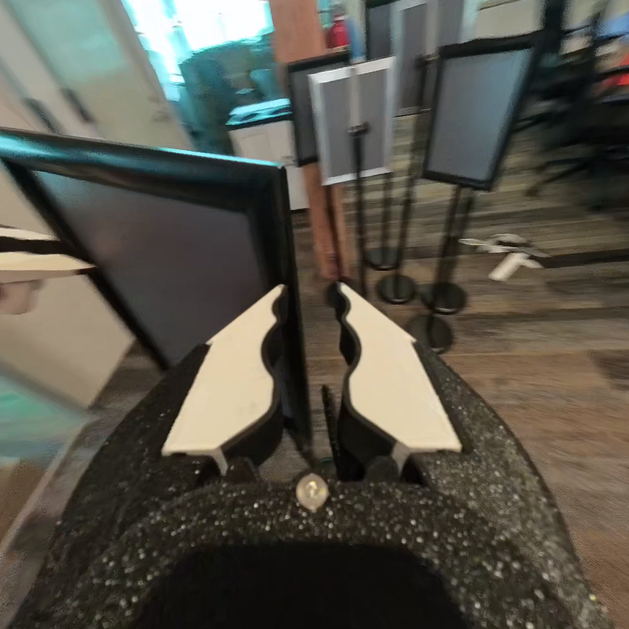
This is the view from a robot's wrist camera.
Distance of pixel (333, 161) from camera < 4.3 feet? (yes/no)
Yes.

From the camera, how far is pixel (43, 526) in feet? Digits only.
3.8

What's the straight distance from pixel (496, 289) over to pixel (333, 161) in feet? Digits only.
4.0

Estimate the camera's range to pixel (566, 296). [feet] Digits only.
4.7

